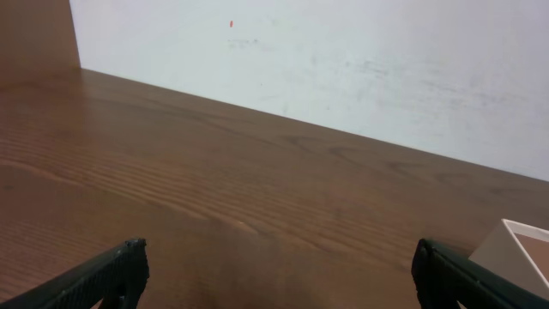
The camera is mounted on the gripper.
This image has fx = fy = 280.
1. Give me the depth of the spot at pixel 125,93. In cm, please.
Roughly 57 centimetres from the viewpoint.
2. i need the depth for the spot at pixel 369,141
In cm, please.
The camera is 59 centimetres from the spot at pixel 369,141.
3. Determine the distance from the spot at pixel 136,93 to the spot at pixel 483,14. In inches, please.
About 26 inches, straight-line.
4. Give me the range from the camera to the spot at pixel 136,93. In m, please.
Maybe 0.57 metres.
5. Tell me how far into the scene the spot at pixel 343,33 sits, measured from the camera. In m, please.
It's 0.51 metres away.
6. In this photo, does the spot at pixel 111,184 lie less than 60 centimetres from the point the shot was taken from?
yes
